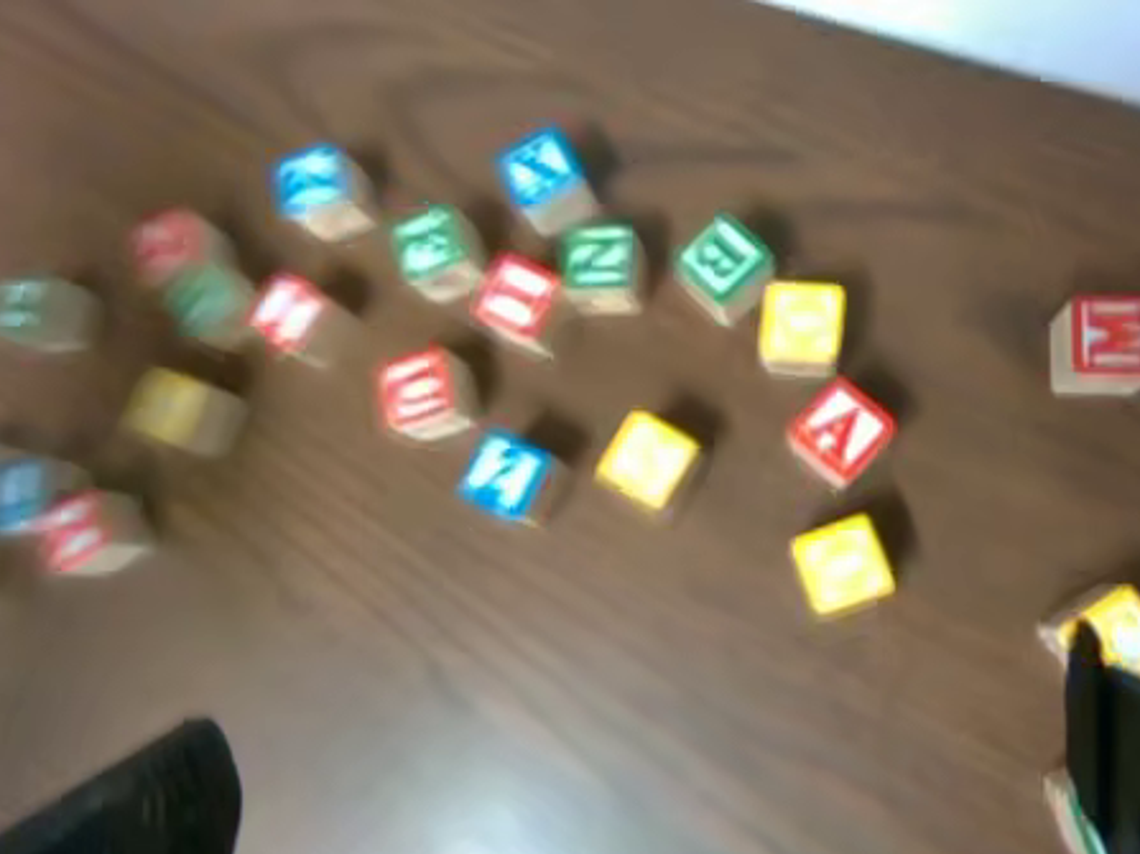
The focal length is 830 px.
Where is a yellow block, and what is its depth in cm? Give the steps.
Location: (840, 557)
Edges: (801, 581), (882, 551)
Size in the image = √((882 - 801)² + (581 - 551)²) = 86 px
Actual size ≈ 3.2 cm
Depth = focal length · actual size / size in the image = 830 · 3.2 / 86 = 30.9 cm
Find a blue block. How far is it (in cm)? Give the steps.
Location: (511, 467)
Edges: (487, 512), (523, 441)
Size in the image = √((523 - 487)² + (512 - 441)²) = 80 px
Actual size ≈ 3.3 cm
Depth = focal length · actual size / size in the image = 830 · 3.3 / 80 = 34.2 cm
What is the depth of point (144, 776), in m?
0.08
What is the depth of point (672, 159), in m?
0.39
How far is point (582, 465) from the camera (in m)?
0.37
